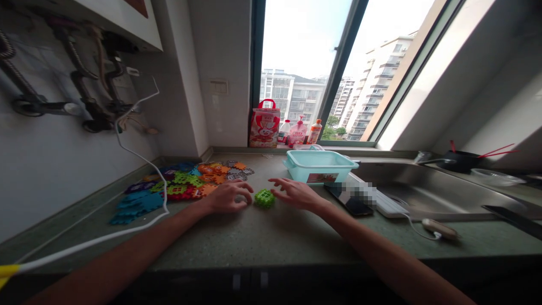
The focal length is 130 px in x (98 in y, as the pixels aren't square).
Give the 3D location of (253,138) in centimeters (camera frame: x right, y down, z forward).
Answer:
(-10.0, -10.8, 75.5)

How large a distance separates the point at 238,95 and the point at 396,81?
1.067m

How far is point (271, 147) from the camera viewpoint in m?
0.801

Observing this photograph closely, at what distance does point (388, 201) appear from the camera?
1.459 ft

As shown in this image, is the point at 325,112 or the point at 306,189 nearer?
the point at 306,189

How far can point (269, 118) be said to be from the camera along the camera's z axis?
2.240ft

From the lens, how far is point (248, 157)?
727 mm

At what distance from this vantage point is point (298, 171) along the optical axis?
1.661 feet

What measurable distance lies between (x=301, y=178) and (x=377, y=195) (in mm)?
247

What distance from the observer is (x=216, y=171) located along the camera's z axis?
53.8 cm

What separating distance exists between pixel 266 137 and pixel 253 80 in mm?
392

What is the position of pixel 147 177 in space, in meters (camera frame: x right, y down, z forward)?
(-0.473, 0.127, 0.477)

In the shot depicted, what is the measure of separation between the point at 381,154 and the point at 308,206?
954mm

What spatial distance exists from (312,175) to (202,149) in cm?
52.6

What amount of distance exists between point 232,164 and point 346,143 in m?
0.884

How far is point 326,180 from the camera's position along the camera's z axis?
21.04 inches

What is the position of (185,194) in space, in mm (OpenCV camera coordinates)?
(-267, 172, 398)

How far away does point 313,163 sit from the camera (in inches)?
23.10

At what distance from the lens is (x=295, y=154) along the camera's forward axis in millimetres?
592
